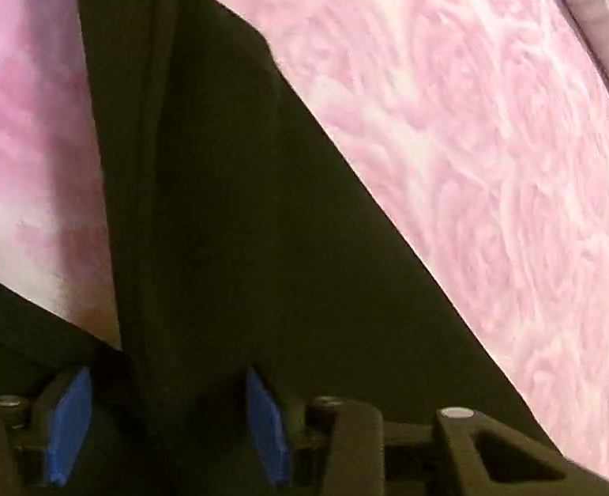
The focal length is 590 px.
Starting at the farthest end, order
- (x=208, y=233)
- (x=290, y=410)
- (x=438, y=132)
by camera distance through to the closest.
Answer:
(x=438, y=132), (x=208, y=233), (x=290, y=410)

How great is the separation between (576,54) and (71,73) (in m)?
0.541

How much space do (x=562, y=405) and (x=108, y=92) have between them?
1.270 ft

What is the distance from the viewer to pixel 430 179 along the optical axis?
0.320m

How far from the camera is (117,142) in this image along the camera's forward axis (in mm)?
151

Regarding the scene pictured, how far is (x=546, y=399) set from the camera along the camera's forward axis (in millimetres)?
382

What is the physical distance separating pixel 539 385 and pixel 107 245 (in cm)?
31.5

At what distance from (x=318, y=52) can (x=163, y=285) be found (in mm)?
154

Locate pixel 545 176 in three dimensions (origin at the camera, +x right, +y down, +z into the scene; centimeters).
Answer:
(19.1, -5.3, 43.5)

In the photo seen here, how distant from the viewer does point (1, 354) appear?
0.137 metres

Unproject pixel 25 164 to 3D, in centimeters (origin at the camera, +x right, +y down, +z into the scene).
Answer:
(-8.4, -2.6, 16.4)

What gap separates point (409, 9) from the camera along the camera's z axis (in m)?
0.343

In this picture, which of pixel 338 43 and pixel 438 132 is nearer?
pixel 338 43

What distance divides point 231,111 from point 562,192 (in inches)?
13.74

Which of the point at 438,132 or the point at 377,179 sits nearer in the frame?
the point at 377,179

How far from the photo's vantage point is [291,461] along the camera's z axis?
0.331ft

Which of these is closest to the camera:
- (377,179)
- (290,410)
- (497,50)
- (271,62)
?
(290,410)

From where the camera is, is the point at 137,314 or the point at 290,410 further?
the point at 137,314

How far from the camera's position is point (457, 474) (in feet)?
0.264

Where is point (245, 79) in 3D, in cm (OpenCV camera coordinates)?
(-2.0, -6.0, 20.6)

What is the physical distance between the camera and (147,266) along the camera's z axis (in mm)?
169

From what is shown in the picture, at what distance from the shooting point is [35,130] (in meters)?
0.168

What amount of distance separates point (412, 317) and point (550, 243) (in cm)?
23.5
